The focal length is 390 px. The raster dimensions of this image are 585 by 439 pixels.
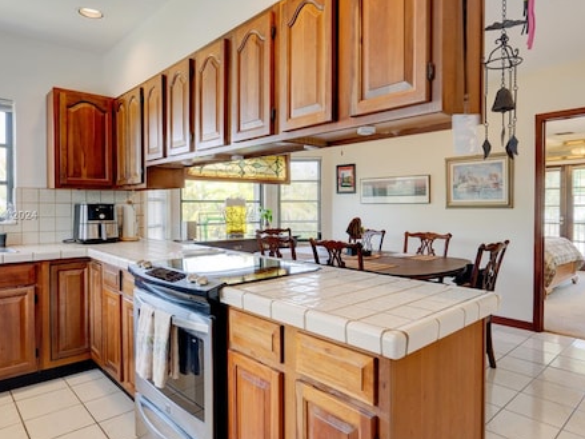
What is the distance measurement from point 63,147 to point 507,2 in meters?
3.47

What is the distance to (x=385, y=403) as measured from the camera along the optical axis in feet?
3.40

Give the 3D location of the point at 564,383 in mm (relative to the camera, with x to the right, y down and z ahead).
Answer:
(1898, 1143, 2704)

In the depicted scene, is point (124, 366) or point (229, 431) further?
point (124, 366)

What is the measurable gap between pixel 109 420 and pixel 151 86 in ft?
7.55

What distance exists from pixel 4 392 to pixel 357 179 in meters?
4.48

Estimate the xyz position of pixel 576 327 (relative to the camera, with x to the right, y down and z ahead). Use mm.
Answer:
(2927, 1111, 3989)

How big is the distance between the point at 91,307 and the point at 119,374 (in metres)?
0.63

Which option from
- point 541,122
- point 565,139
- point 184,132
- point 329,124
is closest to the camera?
point 329,124

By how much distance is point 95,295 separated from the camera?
2779 mm

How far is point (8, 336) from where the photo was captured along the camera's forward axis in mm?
2591

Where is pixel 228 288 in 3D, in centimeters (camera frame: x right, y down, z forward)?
(-25, 27, 152)

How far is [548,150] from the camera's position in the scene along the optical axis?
24.1 feet

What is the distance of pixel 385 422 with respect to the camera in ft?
3.40

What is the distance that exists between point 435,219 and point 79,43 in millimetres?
4137

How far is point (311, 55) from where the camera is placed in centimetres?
175

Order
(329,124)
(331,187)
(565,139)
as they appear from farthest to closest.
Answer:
1. (565,139)
2. (331,187)
3. (329,124)

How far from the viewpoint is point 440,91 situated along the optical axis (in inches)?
51.9

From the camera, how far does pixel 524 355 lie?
3221 mm

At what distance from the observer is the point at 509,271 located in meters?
4.02

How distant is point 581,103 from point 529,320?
2139mm

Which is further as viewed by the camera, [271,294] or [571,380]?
[571,380]

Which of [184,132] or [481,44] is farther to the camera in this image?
[184,132]
